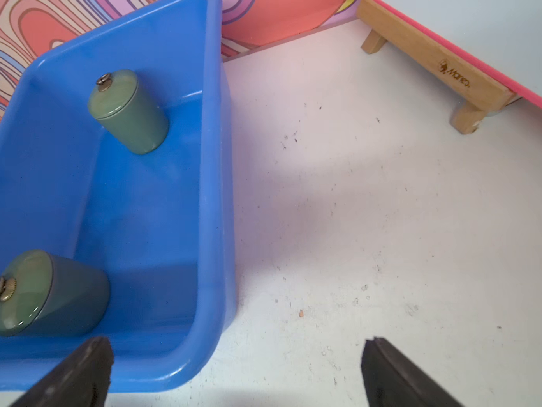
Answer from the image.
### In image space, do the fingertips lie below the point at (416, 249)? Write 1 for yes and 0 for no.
1.

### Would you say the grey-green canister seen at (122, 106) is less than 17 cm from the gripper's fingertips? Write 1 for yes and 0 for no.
0

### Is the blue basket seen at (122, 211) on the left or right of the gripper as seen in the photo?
My answer: left.

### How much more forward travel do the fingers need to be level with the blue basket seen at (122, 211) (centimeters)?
27.4 cm ahead.

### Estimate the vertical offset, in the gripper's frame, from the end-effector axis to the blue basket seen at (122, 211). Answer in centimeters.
Move the gripper 9.2 cm down.

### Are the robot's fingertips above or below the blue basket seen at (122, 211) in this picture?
The robot's fingertips appear below the blue basket seen at (122, 211) in the picture.

